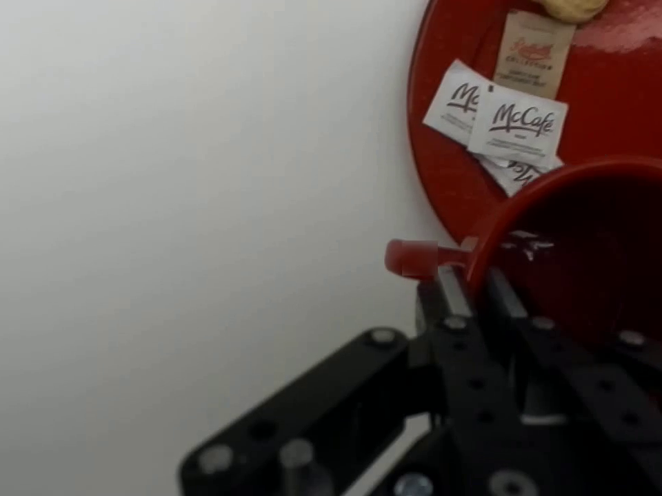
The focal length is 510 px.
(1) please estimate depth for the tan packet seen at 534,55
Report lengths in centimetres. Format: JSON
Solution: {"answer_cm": 29.8}
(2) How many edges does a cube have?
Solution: Twelve edges
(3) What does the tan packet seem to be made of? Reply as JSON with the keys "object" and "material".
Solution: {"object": "tan packet", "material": "paper"}
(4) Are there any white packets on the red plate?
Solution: Yes, there are.
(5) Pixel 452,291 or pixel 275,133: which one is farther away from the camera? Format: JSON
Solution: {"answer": "pixel 275,133"}
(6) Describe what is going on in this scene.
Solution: A black gripper is at the rim of a red cup, near the cup's handle. Beside the cup is a red plate holding a few small packets and part of a pale yellowish item at the top edge. Everything is set against a plain, whitish surface.
